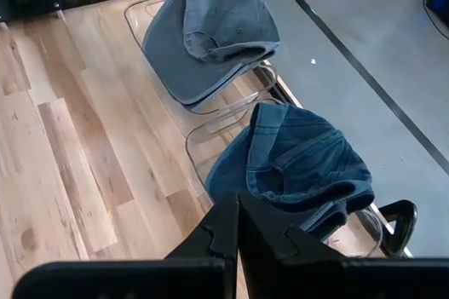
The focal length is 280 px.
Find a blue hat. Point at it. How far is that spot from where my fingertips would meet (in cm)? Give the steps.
Where the fingertips would meet: at (239, 201), depth: about 10.9 cm
Blue hat: at (302, 166), depth: about 38.3 cm
Forward = object depth - fingertip depth = 38.3 - 10.9 = 27.4 cm
Right of the fingertips: about 11.4 cm
Down from the fingertips: about -0.2 cm
Straight-line distance = sqrt(forward^2 + right^2 + down^2) = sqrt(27.4^2 + 11.4^2 + (-0.2)^2) = 29.7 cm
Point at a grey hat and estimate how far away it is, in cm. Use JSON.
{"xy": [210, 38], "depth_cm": 49.9}
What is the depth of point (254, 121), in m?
0.374
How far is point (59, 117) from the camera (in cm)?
48.2
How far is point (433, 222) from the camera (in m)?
1.450
